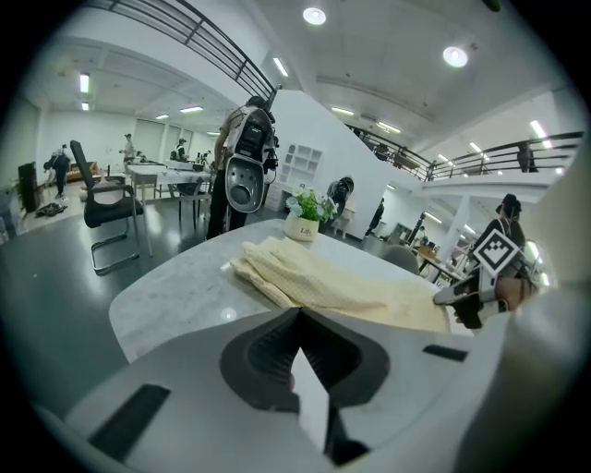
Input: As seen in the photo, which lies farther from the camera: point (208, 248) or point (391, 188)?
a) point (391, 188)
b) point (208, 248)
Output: a) point (391, 188)
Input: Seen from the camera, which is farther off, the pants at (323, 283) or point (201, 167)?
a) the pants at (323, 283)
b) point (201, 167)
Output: b) point (201, 167)
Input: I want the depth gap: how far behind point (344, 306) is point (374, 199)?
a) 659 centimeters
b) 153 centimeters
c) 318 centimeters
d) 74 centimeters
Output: c) 318 centimeters
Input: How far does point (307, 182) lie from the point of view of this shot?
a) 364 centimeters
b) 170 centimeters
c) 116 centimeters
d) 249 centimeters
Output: a) 364 centimeters
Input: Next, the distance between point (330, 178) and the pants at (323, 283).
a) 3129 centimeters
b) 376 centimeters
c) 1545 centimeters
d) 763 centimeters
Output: b) 376 centimeters
